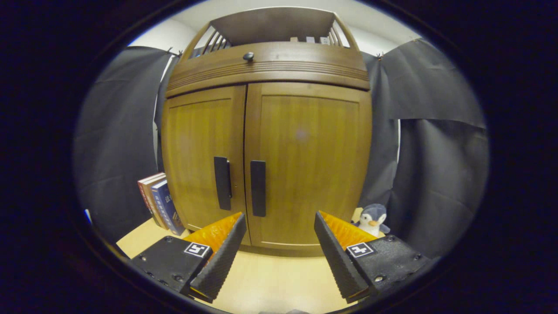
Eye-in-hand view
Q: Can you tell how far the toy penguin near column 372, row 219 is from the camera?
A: 359 mm
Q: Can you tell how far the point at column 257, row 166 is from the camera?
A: 268 mm
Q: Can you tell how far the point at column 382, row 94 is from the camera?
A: 714 mm
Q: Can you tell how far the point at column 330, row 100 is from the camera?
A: 247 mm
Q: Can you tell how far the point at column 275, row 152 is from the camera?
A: 285 mm
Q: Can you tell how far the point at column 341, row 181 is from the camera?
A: 286 mm
